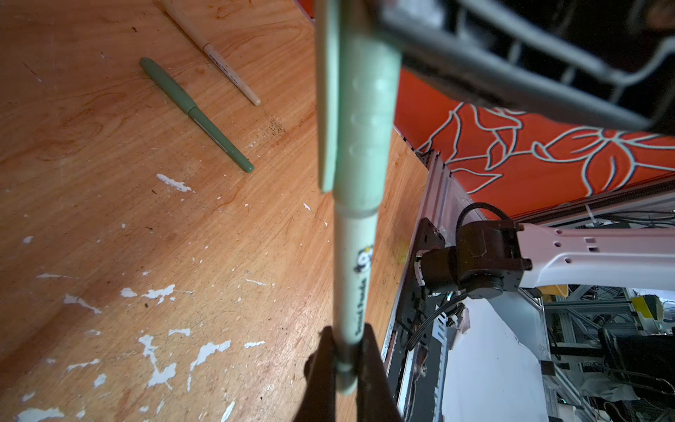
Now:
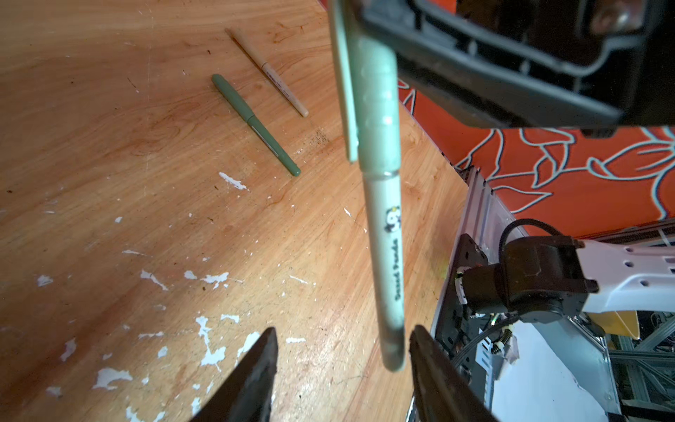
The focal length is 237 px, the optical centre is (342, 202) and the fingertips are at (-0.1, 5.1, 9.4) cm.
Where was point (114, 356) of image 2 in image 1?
[38, 395]
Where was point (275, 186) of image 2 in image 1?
[226, 185]
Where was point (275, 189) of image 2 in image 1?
[226, 188]
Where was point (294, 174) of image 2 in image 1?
[247, 170]
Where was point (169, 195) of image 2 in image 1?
[94, 205]
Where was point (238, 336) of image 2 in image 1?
[190, 349]
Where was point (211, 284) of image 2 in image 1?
[154, 299]
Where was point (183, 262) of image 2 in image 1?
[118, 279]
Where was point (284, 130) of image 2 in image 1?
[234, 122]
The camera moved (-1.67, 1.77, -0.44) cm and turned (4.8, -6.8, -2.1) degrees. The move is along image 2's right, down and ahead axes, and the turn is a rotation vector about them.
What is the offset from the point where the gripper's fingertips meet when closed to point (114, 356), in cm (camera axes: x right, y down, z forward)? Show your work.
In image 1: (38, 395)
Lens distortion: small
Corrected for the turn = (38, 395) rotated by (-4.8, 6.8, 2.1) degrees = (80, 390)
Parallax in x = 80 - 114 = -34 px
Pixels from centre = 80 - 342 = -262 px
Depth = (focal length * move right - pixels from centre * move ahead) / parallax = (237 * (-1.67) - (-262) * (-0.44)) / (-34) = (-395.79 - 115.28) / (-34) = -511.07 / (-34) = 15.0 cm
Right of the camera: about -14.5 cm
Down from the camera: about 9.1 cm
Offset = (right, down, depth) - fingertips = (-14.5, 9.1, 15.0) - (-0.1, 5.1, 9.4) = (-14.4, 4.0, 5.6) cm
Between the fingers? no
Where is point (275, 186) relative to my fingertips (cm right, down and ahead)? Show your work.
In image 1: (226, 185)
Lens distortion: small
Corrected for the turn = (226, 185) rotated by (-4.8, 6.8, 2.1) degrees = (260, 202)
Parallax in y = 202 - 186 = 16 px
Pixels from centre = 202 - 202 = 0 px
Depth = (focal length * move down - pixels from centre * move ahead) / parallax = (237 * 1.77 - 0 * (-0.44)) / 16 = (419.49 - 0) / 16 = 419.49 / 16 = 26.2 cm
Right of the camera: about -7.4 cm
Down from the camera: about -1.6 cm
Offset = (right, down, depth) - fingertips = (-7.4, -1.6, 26.2) - (-0.1, 5.1, 9.4) = (-7.3, -6.7, 16.8) cm
Between the fingers? no
